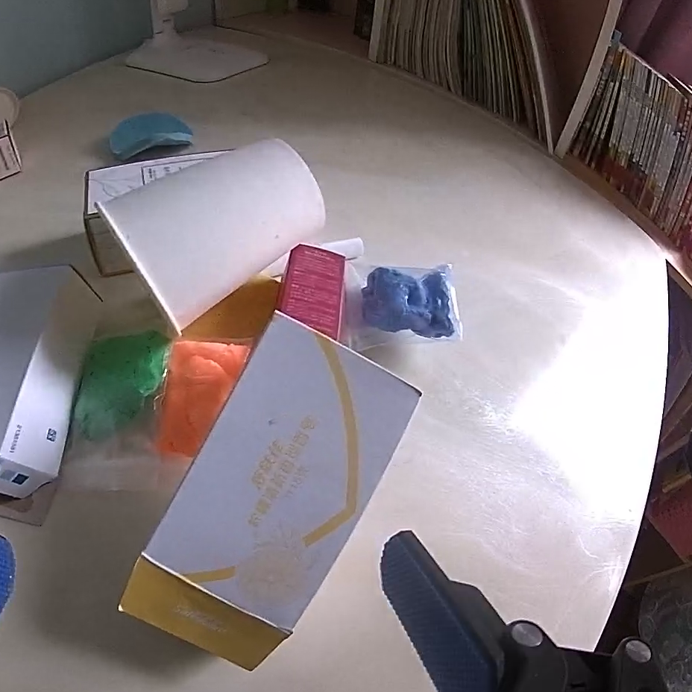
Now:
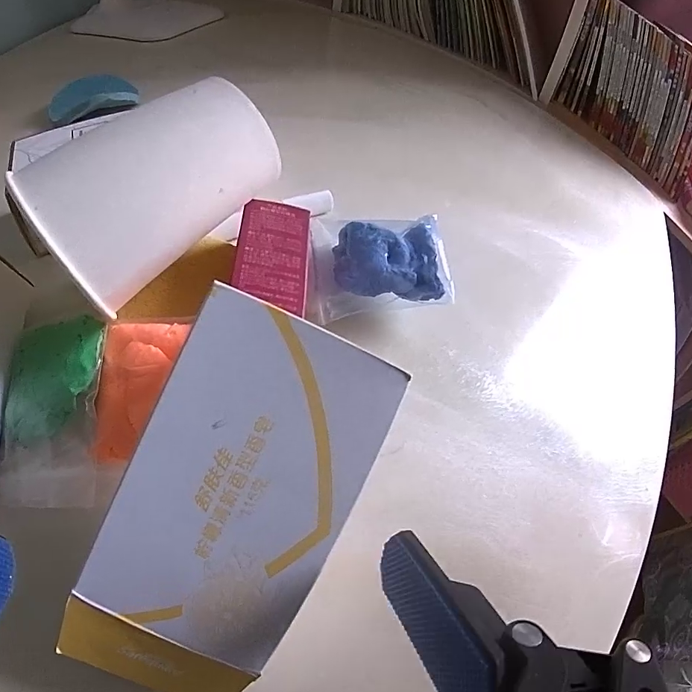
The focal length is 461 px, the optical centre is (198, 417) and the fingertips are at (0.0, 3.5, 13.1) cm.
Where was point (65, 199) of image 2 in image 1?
[153, 233]
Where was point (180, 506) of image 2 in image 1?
[239, 484]
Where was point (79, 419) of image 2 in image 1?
[145, 417]
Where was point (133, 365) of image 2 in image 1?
[194, 375]
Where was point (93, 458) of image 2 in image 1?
[156, 450]
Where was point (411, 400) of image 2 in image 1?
[421, 421]
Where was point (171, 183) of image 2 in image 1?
[238, 228]
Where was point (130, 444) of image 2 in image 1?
[191, 438]
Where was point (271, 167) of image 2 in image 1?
[317, 219]
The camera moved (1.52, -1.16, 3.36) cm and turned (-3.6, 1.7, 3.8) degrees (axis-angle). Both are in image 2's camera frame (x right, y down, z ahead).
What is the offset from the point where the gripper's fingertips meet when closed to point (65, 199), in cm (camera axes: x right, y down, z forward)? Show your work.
Match in image 1: (153, 233)
Lens distortion: too large to triangulate
Depth ≈ 14.2 cm
Right of the camera ≈ -4.6 cm
Down from the camera ≈ -7.5 cm
From the fingertips = (right, down, depth) - fingertips = (-4.6, -7.5, 14.2) - (0.0, 3.5, 13.1) = (-4.6, -11.0, 1.1) cm
Between the fingers? no
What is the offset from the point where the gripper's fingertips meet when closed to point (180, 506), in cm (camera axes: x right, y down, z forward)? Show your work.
Match in image 1: (239, 484)
Lens distortion: small
With the camera's turn undone = (239, 484) rotated by (3.6, -1.7, -3.8) degrees = (228, 452)
Disparity in y = 452 - 506 = -54 px
Pixels from centre = 452 - 417 = 35 px
Depth = (focal length · move down - pixels from centre · move ahead) / disparity = (461 · (-1.16) - 35 · 3.36) / (-54) = (-534.76 - 117.6) / (-54) = -652.36 / (-54) = 12.1 cm
Right of the camera = (x - centre x) · depth / focal length = (180 - 198) · 12.1 / 461 = -0.5 cm
Down from the camera = (y - centre y) · depth / focal length = (506 - 417) · 12.1 / 461 = 2.3 cm
From the fingertips = (right, down, depth) - fingertips = (-0.5, 2.3, 12.1) - (0.0, 3.5, 13.1) = (-0.5, -1.2, -1.0) cm
Between the fingers? maybe
